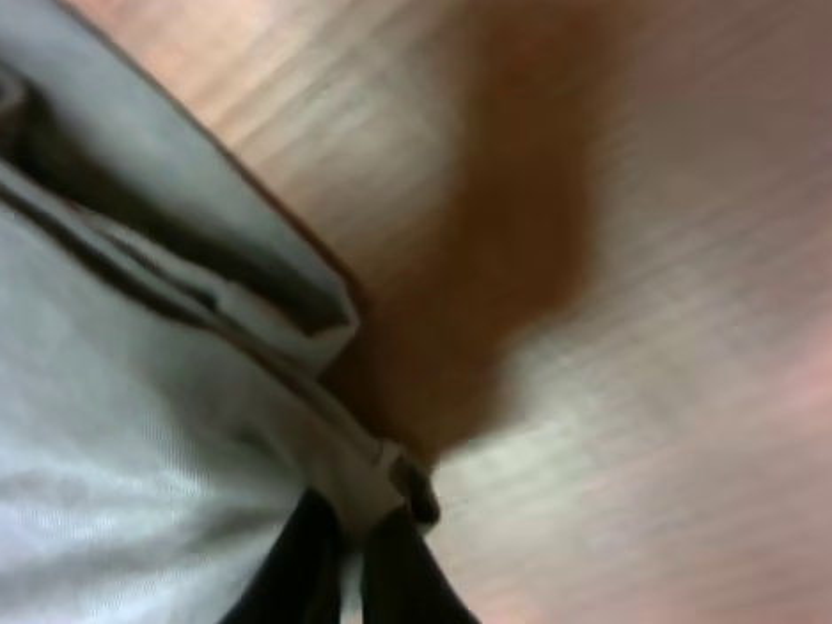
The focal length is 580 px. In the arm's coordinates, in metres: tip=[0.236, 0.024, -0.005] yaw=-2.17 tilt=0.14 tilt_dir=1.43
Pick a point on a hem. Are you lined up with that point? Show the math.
Hem: at (364, 500)
Going straight down, the gripper lands at: (353, 482)
Offset right in the image: about 0.004 m
Offset up in the image: about 0.009 m, ignoring height (the point only appears below the landing spot because of the viewpoint)
Image right, in the arm's axes = (cos(yaw), sin(yaw)) = (cos(-2.17), sin(-2.17)) = (-0.564, -0.826)
Image up, in the arm's axes = (-sin(yaw), cos(yaw)) = (0.826, -0.564)
Move = offset right * image right + offset up * image up = 0.004 * (-0.564, -0.826) + 0.009 * (0.826, -0.564) = (0.005, -0.008) m
Target = tip + move = (0.236, 0.024) + (0.005, -0.008) = (0.241, 0.016) m
Length of the move = sqrt(0.005^2 + (-0.008)^2) = 0.009 m
Lined up (within 0.02 m)? 0.009 < 0.02, so yes
